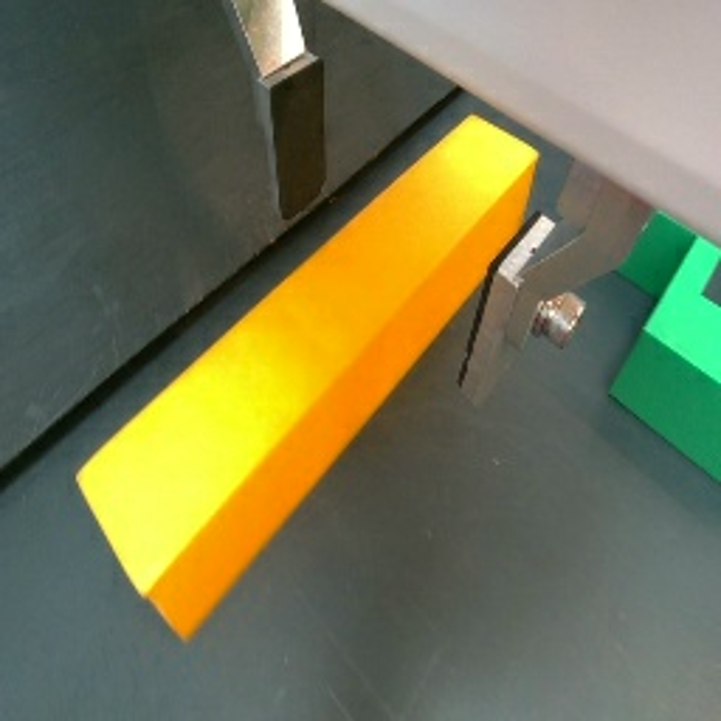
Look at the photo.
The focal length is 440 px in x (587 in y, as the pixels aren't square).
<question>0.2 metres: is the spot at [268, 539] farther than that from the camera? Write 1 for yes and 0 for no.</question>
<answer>0</answer>
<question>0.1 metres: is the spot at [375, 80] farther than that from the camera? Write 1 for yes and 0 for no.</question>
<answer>1</answer>
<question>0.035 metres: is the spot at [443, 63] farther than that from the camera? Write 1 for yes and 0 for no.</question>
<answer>1</answer>
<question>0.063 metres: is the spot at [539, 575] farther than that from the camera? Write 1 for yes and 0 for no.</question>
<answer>1</answer>
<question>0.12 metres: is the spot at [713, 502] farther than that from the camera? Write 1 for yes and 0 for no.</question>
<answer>1</answer>
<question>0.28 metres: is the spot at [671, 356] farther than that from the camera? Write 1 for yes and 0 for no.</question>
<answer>0</answer>
